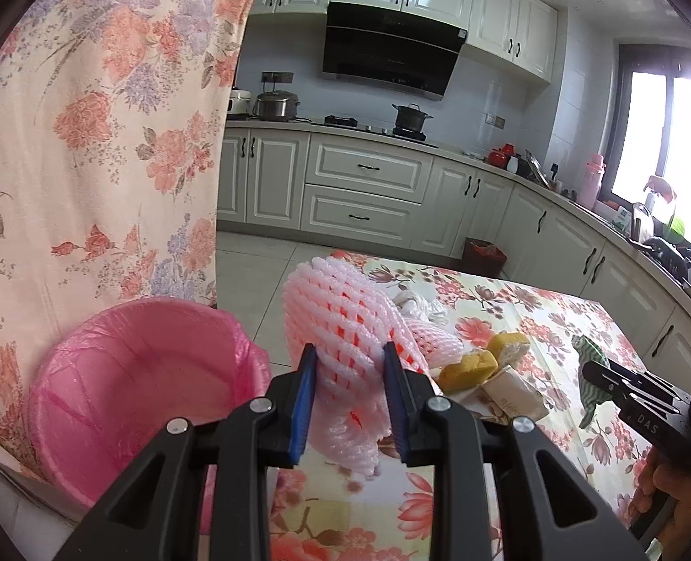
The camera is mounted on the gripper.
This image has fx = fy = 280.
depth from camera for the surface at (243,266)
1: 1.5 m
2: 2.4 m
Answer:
1
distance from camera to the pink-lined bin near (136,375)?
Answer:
0.3 m
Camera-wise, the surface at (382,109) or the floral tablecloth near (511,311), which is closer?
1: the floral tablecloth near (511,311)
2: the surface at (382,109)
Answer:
1
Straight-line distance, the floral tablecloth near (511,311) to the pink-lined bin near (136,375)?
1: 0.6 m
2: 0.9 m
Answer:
1
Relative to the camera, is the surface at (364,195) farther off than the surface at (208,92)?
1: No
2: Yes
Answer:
2
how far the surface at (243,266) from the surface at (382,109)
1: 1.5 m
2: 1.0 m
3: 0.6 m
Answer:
1
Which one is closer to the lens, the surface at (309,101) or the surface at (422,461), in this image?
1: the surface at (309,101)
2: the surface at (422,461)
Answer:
2
